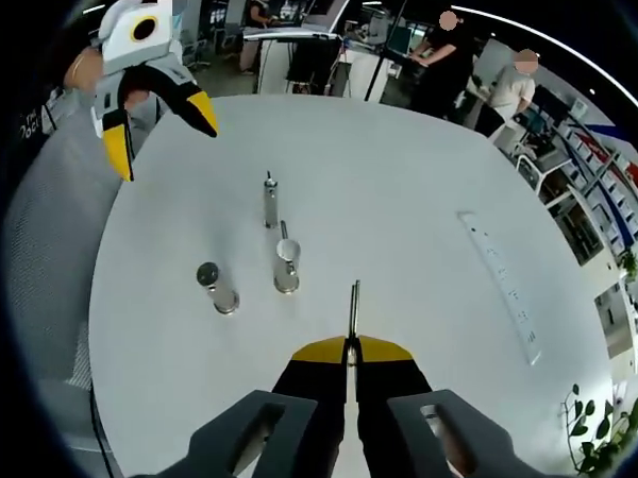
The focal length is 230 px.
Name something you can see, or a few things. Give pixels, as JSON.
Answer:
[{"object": "thin cotter pin", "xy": [354, 309]}]

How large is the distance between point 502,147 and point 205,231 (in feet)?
13.264

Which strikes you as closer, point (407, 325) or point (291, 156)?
point (407, 325)

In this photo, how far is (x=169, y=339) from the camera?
6.61 inches

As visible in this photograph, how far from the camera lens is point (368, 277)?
24.4cm

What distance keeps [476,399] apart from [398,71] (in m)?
2.346

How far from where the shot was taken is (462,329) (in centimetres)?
22.0

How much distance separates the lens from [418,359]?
19.6 cm

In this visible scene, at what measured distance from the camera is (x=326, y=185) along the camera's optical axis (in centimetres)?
31.8

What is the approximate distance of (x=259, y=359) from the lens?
17.8 centimetres

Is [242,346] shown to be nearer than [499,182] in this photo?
Yes

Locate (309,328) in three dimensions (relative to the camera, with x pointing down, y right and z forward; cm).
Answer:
(8.5, -1.0, 20.3)

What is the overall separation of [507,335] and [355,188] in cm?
32.5

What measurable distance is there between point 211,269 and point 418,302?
0.217m

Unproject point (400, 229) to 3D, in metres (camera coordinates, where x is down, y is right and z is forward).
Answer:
(-0.012, 0.111, 0.294)

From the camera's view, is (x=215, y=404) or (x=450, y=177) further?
(x=450, y=177)

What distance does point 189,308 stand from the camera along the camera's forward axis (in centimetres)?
19.0

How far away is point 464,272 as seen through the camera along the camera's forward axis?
27.1 centimetres
